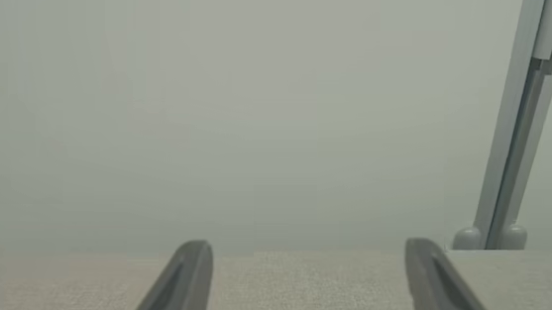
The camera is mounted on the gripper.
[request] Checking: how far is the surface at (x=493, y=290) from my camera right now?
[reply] Approximately 0.341 m.
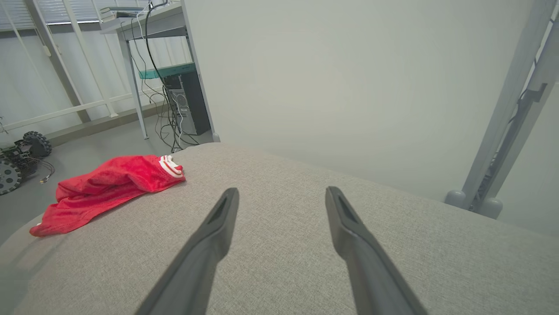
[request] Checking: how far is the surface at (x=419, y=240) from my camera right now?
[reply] Approximately 0.249 m.
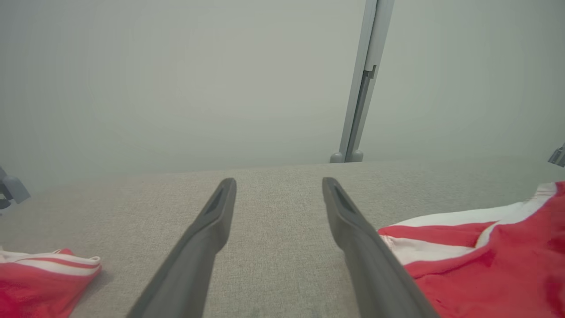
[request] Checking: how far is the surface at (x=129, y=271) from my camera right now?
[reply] Approximately 0.198 m.
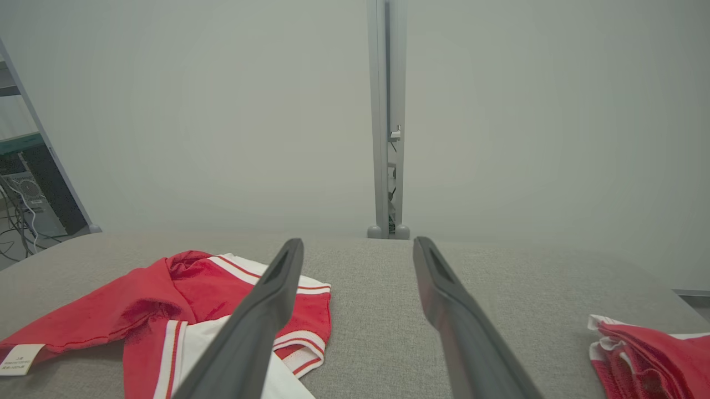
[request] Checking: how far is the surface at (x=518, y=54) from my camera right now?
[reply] Approximately 0.522 m.
